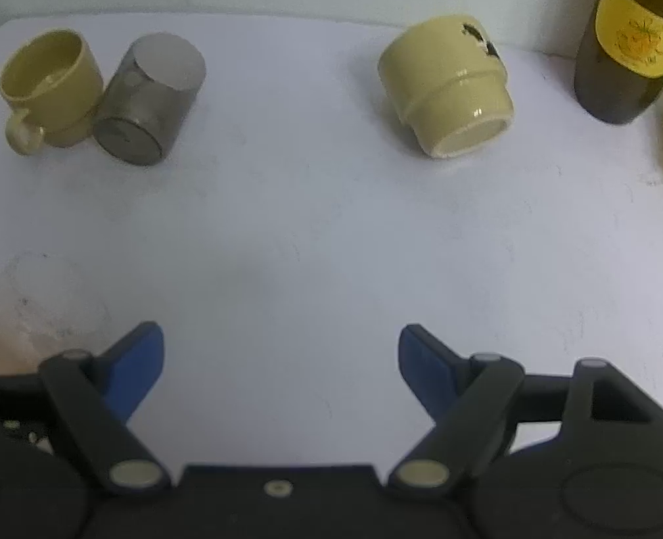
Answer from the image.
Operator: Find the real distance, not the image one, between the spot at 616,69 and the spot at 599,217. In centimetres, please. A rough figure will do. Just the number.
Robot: 11
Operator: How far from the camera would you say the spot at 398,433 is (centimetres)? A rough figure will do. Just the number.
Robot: 24
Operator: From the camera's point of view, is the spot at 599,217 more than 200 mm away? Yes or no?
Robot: Yes.
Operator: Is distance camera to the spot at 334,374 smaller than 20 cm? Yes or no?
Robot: No.
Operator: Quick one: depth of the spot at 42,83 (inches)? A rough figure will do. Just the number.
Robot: 13
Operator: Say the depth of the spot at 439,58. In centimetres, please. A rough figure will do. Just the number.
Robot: 27
